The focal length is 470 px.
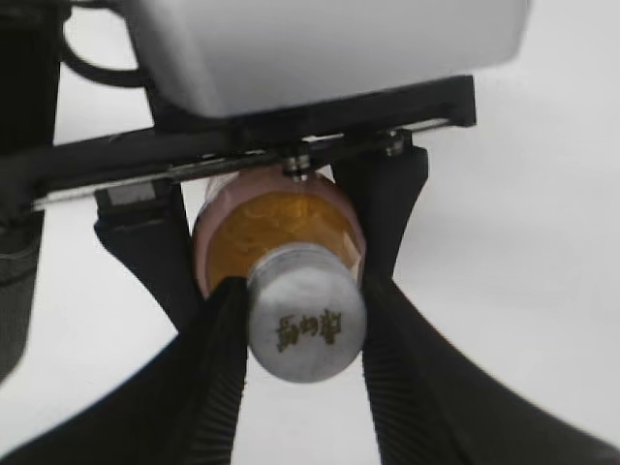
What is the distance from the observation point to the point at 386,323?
94 millimetres

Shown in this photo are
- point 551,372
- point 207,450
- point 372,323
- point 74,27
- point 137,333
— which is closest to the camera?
point 207,450

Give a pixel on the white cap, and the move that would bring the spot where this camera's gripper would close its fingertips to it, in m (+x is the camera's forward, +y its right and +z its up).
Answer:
[305,325], offset (-0.014, 0.000, 0.001)

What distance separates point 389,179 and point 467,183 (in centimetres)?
21.3

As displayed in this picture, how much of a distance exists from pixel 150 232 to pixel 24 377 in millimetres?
249

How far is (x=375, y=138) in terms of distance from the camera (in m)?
0.156

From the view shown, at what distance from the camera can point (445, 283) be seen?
35.9 cm

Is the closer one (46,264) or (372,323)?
(372,323)

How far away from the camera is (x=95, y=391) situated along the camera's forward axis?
12.86 inches

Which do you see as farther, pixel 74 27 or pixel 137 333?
pixel 137 333

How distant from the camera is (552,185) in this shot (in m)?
0.361

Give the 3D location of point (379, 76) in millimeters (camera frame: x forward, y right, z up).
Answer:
(80, 11, 23)

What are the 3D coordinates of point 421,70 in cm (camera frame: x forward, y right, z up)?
(8.3, 1.9, 2.5)

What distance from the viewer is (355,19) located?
0.074 metres

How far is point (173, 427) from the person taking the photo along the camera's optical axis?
0.063m

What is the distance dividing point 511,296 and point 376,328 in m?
0.307

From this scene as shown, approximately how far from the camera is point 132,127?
0.306m
